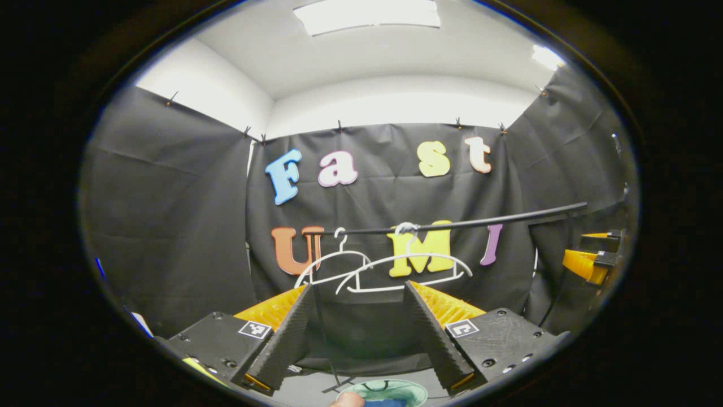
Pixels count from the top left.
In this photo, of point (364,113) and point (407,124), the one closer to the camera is point (407,124).
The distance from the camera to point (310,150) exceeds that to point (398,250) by 0.17 m.
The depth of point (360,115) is 1.70 m.
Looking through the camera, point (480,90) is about 1.37 m away.
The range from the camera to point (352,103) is 1.76 m.
